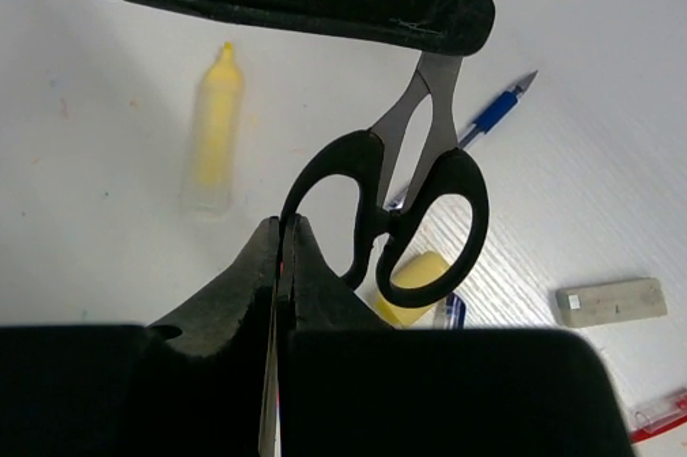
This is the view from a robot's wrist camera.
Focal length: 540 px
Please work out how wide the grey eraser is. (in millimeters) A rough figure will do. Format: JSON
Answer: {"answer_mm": 22}
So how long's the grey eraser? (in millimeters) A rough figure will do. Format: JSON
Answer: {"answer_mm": 58}
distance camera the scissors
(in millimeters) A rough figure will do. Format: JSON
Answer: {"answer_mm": 140}
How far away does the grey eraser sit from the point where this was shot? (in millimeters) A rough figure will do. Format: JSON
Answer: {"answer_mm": 291}
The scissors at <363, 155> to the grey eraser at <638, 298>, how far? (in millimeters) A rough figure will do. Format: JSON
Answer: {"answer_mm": 239}
